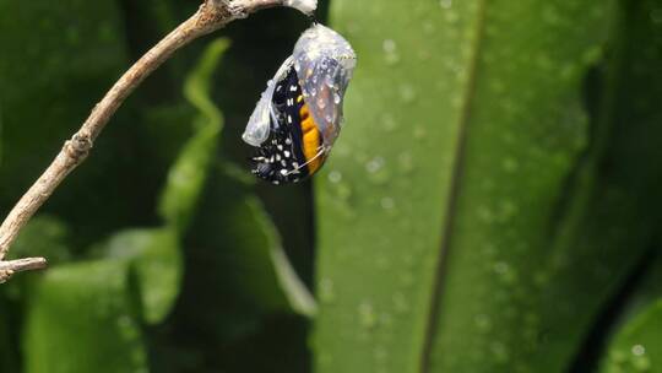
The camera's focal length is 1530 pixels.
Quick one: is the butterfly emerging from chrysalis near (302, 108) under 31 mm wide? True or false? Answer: true
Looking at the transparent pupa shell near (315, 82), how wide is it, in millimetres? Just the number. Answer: 13
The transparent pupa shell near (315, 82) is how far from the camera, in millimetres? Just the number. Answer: 264
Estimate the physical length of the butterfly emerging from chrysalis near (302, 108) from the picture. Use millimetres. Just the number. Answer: 28
